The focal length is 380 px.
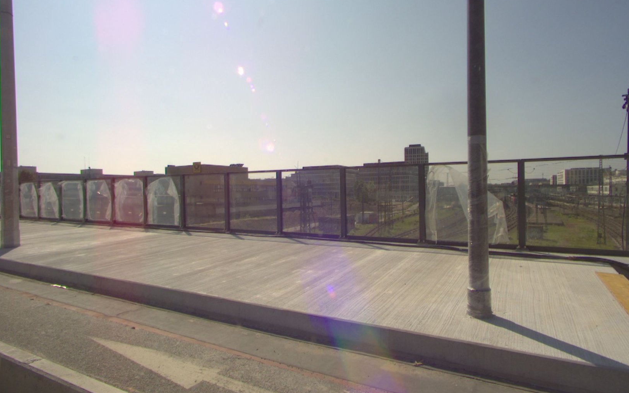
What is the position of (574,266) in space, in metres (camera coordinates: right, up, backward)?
(4.35, -1.13, -6.60)

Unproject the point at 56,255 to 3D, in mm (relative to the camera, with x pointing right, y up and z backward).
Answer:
(-5757, -1265, -8173)

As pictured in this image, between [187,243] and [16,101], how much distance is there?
5.86 meters

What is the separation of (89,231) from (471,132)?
12525 mm

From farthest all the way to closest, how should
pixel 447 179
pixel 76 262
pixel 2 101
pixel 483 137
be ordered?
pixel 2 101
pixel 447 179
pixel 76 262
pixel 483 137

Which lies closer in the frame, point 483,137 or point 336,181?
point 483,137

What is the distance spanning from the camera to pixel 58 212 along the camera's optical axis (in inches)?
660

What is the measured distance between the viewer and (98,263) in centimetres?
723

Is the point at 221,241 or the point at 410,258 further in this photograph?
the point at 221,241

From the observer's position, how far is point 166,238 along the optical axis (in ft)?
33.8

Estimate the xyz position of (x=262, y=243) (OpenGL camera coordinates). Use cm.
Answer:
(-128, -113, -933)

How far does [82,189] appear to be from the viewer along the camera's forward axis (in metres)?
15.8

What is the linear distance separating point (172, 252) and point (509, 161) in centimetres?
747

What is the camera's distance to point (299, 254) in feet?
26.1

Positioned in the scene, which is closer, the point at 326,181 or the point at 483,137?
the point at 483,137

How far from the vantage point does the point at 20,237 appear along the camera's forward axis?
965 cm

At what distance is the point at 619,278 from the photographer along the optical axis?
5.73 meters

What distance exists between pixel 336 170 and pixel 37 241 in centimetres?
855

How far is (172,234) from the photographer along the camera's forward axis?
11.3 meters

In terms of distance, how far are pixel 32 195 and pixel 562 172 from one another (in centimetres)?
2116

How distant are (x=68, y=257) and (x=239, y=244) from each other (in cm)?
372

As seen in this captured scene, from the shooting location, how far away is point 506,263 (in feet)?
22.6

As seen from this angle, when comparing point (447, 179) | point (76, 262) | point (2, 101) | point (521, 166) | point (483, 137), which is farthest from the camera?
point (2, 101)
